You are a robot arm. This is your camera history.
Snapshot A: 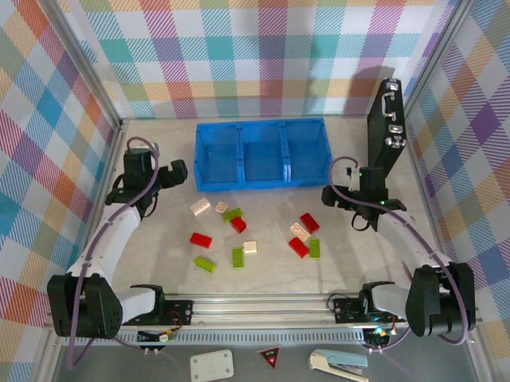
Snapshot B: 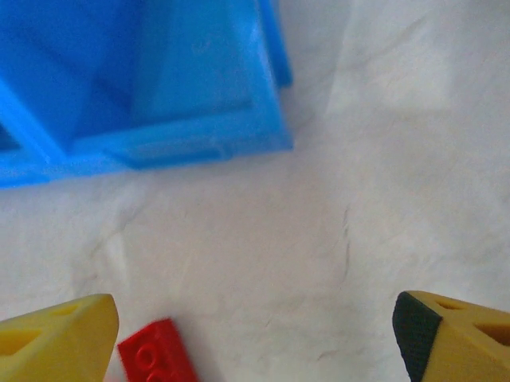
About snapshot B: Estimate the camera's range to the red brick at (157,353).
18.7 centimeters.
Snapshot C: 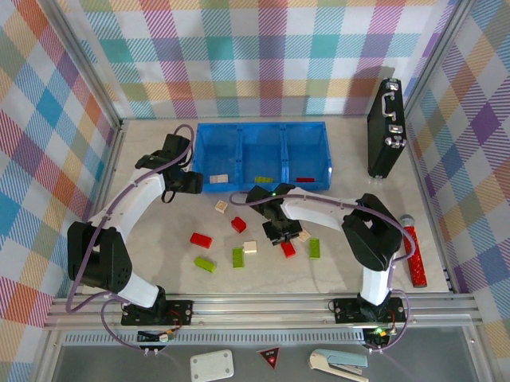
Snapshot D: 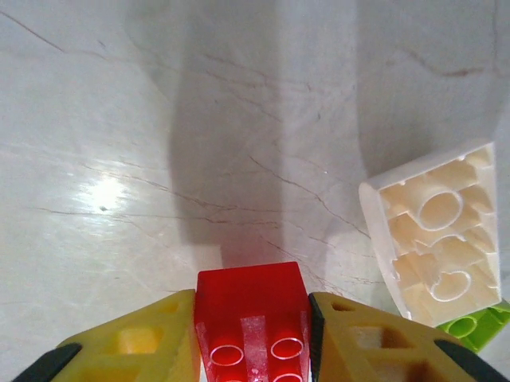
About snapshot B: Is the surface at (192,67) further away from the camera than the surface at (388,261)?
Yes.
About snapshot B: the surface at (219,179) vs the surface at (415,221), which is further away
The surface at (219,179).
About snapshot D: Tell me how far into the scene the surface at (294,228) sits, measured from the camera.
11.2 centimeters.
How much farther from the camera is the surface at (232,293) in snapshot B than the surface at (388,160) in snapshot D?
9.9 centimeters.
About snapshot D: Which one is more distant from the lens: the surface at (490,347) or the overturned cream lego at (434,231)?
The surface at (490,347).
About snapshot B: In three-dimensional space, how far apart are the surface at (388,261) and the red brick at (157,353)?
14.7 centimeters.
